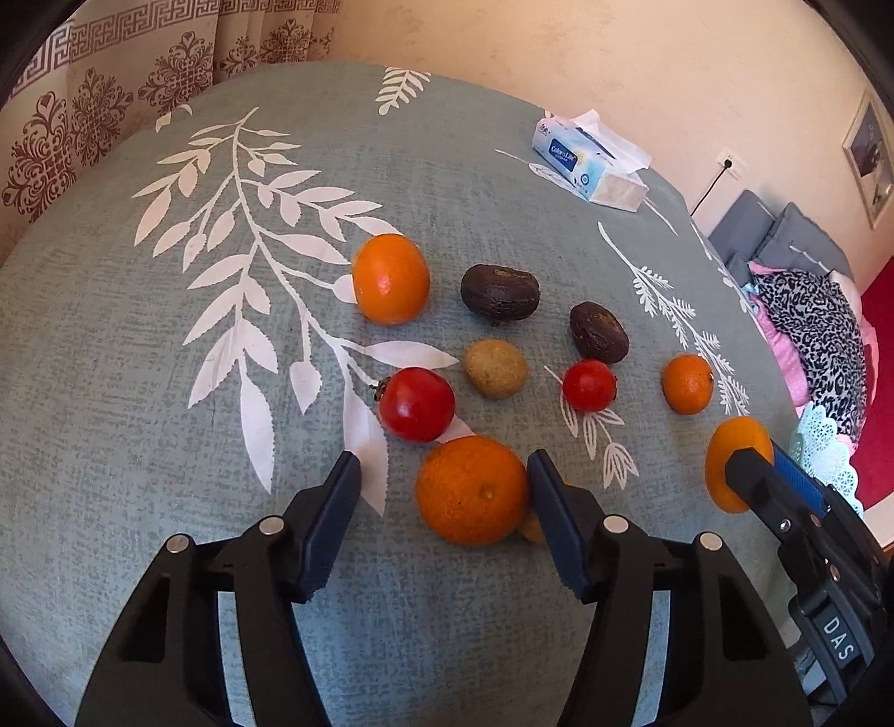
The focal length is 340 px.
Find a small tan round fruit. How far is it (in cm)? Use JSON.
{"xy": [495, 367], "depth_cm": 14.2}
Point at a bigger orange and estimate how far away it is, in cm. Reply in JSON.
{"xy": [470, 483], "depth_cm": 10.3}
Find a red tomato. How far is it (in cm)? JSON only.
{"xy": [417, 405], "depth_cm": 12.1}
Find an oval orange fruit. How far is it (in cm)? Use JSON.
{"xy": [724, 435], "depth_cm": 11.2}
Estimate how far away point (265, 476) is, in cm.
11.0
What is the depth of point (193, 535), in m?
0.088
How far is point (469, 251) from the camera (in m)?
0.207
